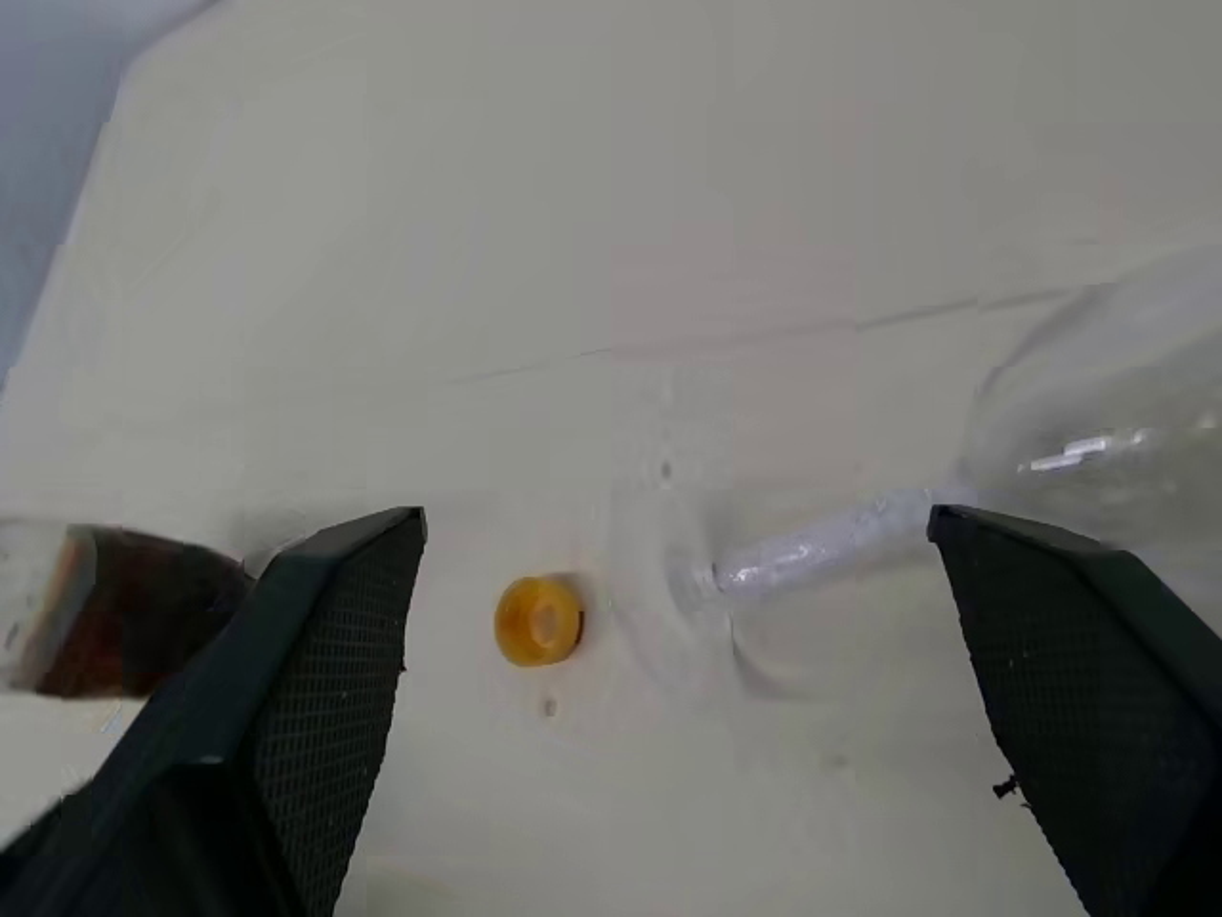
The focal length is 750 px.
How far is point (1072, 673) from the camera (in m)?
0.073
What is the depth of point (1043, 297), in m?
0.219
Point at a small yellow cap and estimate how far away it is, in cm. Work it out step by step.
Location: (541, 610)
Edges: (539, 577), (539, 665)
Size in the image = 665 − 577 = 88 px
Actual size ≈ 2.9 cm
Depth = focal length × actual size ÷ size in the image = 750 × 2.9 ÷ 88 = 24.7 cm
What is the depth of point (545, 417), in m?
0.298
